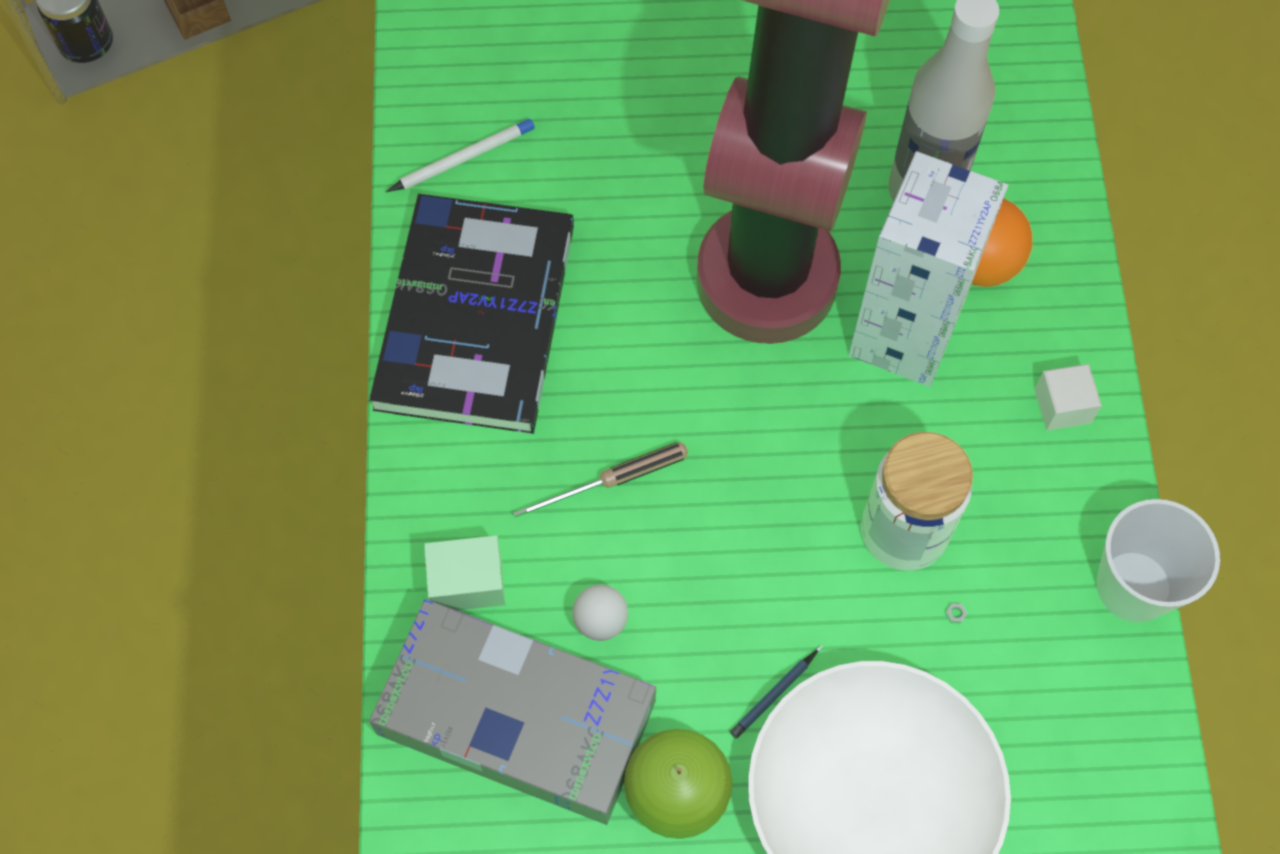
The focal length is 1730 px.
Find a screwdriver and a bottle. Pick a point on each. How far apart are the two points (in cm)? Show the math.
Screwdriver: pixel (623, 472), depth ≈ 127.8 cm
Bottle: pixel (950, 95), depth ≈ 123.6 cm
Gap in the image plane ≈ 35.8 cm
Depth gap = 127.8 - 123.6 = 4.2 cm
Distance = √(gap in the image plane² + depth gap²) = √(35.8² + 4.2²) = 36.0 cm
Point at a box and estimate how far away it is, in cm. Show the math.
Position in the image: (924, 267)
Edge pixels: (876, 250), (969, 285)
Span in pixels = √((969 - 876)² + (285 - 250)²) = 99 px
Real span ≈ 6.7 cm
Distance from the camera = focal length · real span / span in pixels = 1730 · 6.7 / 99 = 117.1 cm
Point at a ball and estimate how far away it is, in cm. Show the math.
Position in the image: (600, 612)
Edge pixels: (600, 585), (600, 640)
Span in pixels = 640 - 585 = 55 px
Real span ≈ 3.8 cm
Distance from the camera = focal length · real span / span in pixels = 1730 · 3.8 / 55 = 119.5 cm
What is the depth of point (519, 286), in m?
1.333
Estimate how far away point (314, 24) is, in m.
2.313
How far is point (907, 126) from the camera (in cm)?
129.7
